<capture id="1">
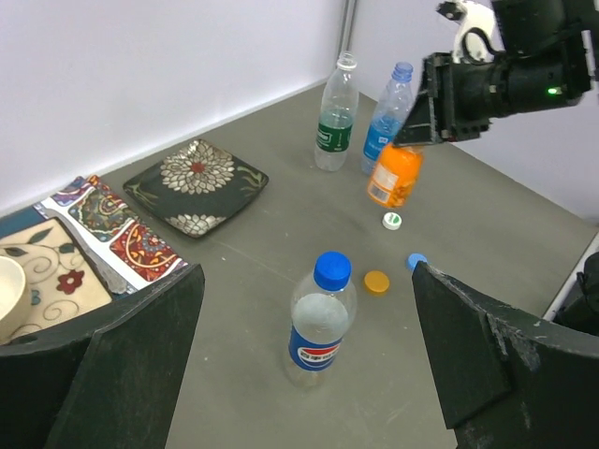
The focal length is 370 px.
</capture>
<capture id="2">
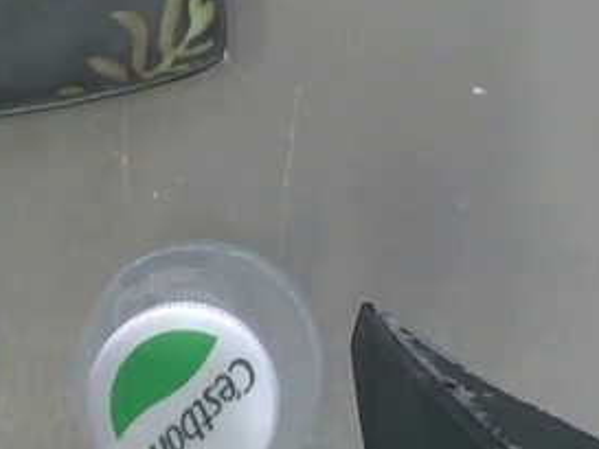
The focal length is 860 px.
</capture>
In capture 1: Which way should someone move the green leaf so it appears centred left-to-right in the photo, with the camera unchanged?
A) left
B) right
B

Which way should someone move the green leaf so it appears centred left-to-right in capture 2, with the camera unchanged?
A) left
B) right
B

